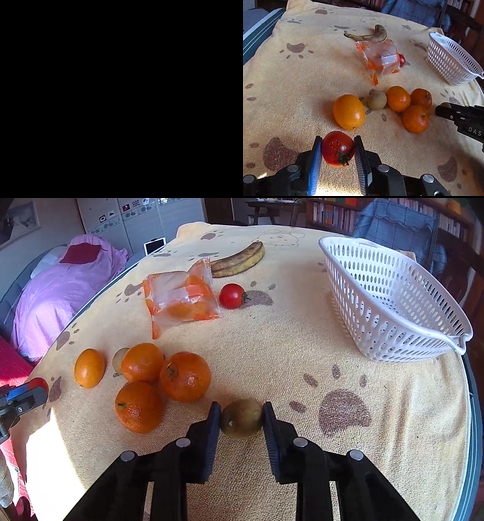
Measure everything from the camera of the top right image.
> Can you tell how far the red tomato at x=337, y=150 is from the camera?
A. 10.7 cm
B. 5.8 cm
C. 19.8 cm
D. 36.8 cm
A. 10.7 cm
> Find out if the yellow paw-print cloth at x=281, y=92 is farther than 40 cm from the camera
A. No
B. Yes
A. No
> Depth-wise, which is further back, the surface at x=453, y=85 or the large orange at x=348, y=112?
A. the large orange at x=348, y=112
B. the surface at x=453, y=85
B. the surface at x=453, y=85
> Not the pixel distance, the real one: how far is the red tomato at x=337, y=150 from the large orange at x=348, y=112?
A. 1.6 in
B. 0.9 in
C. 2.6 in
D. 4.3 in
C. 2.6 in
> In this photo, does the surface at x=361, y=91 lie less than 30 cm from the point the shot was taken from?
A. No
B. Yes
B. Yes
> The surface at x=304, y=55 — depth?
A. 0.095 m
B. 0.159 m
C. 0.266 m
C. 0.266 m
